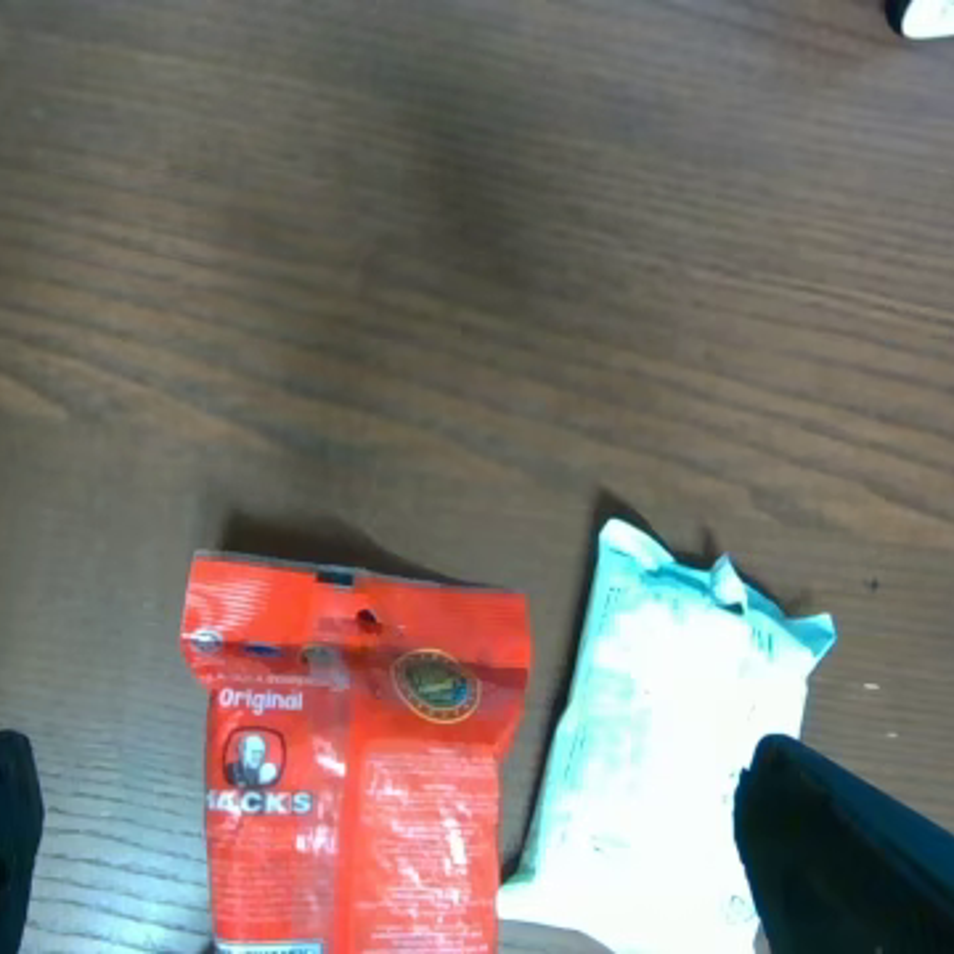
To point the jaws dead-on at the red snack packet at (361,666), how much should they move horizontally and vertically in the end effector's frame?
To center the red snack packet at (361,666) on the tool axis, the gripper moves 0.6 cm to the left and 9.4 cm down.
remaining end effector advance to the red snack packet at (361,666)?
Depth-wise, along the approach, the red snack packet at (361,666) lies in front of the fingers by 13.9 cm.
